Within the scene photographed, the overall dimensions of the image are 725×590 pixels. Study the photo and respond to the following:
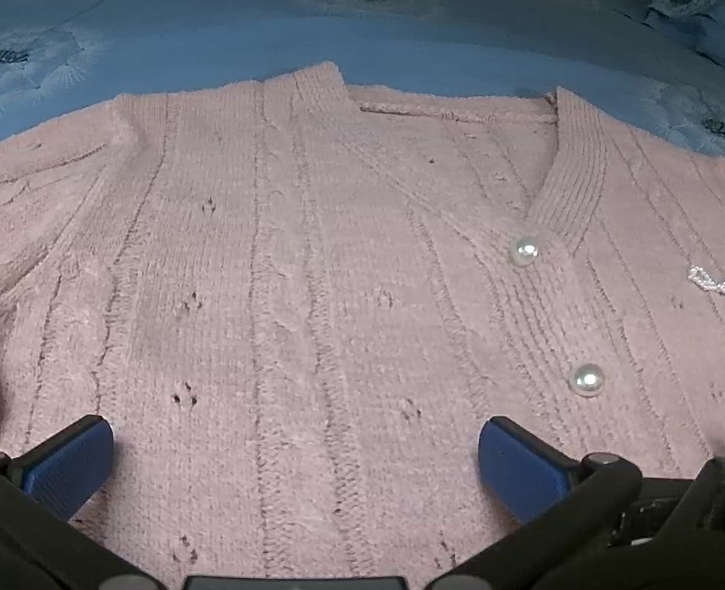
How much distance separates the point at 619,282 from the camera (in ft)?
0.77

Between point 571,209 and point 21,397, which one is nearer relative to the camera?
point 21,397

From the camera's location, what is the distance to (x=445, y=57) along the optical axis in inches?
15.46

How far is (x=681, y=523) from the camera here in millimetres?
67

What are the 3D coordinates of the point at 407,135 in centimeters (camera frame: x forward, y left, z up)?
(30.1, -2.5, 8.7)

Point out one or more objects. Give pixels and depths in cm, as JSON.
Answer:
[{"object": "bed", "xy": [221, 13], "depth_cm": 43.8}]

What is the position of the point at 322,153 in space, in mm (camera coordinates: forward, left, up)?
(272, 19, 70)

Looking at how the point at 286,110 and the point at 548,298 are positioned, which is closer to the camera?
the point at 548,298

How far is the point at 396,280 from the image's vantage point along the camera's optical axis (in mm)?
218

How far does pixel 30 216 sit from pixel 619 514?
0.760ft

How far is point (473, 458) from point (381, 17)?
431mm

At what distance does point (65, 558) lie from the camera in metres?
0.06

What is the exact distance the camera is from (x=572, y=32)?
1.791 ft

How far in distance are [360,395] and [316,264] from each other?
6.2 cm

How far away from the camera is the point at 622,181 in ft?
0.99

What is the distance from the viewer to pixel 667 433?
0.18 m

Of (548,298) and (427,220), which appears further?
(427,220)

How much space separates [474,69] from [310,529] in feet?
1.13
